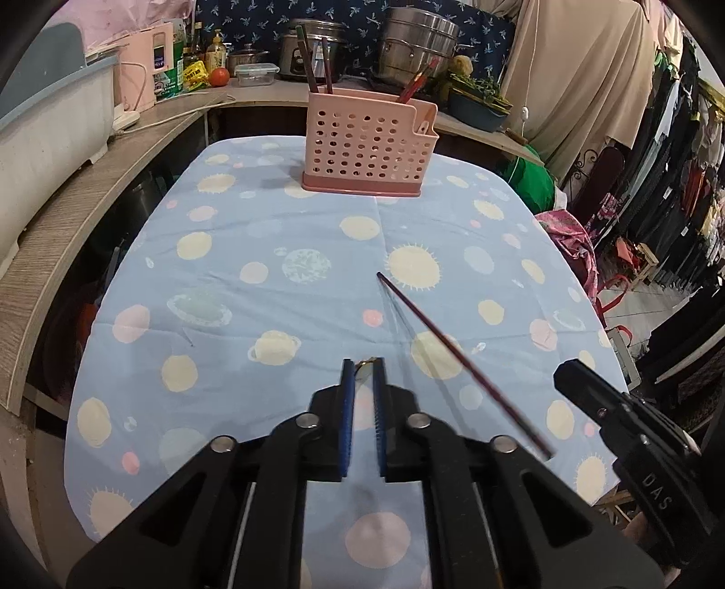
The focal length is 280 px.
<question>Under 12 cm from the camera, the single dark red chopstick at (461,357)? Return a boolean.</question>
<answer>false</answer>
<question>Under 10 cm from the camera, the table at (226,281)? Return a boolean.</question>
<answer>false</answer>
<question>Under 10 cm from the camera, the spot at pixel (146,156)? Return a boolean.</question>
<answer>false</answer>
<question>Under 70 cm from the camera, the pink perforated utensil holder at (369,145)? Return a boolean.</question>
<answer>true</answer>
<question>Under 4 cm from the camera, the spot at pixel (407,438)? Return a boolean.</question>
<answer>false</answer>
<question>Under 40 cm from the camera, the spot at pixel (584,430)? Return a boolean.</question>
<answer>true</answer>
